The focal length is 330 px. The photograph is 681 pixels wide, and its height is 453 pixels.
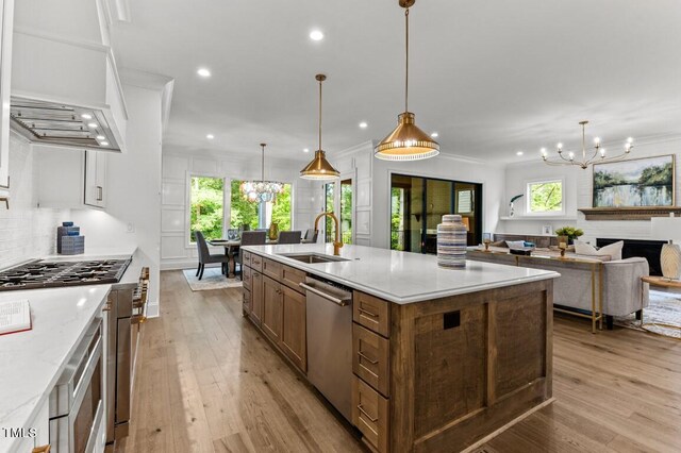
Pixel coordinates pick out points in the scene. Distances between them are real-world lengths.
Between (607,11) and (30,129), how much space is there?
4100mm

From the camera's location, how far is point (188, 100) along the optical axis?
15.0 feet

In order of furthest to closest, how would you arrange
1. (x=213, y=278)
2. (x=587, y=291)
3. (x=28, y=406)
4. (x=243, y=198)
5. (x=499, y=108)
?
(x=243, y=198) > (x=213, y=278) > (x=499, y=108) > (x=587, y=291) > (x=28, y=406)

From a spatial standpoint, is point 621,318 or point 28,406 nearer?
point 28,406

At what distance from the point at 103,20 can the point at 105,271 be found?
1.88 m

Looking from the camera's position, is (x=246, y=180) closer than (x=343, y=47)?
No

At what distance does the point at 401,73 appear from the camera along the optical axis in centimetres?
371

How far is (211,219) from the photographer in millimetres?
8125

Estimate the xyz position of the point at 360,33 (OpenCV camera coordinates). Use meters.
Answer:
(0.18, -1.73, 2.92)

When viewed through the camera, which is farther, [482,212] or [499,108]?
[482,212]

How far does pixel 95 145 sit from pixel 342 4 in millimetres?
2063

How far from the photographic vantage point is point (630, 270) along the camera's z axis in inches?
143

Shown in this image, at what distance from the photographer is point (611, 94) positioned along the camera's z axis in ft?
13.7

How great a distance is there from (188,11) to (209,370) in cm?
290

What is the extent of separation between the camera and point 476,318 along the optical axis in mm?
1796

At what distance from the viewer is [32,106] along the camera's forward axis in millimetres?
1513

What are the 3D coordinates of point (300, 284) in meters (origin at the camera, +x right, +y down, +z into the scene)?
(-0.29, 0.42, 2.36)

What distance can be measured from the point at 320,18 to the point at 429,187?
574 cm

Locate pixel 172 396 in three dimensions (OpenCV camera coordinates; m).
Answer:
(-1.16, 1.18, 2.27)

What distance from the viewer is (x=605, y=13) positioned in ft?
8.54

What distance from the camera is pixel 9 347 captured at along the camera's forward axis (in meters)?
0.88

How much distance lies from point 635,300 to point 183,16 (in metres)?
5.41

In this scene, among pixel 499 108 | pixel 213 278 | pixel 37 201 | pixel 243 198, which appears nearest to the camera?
pixel 37 201
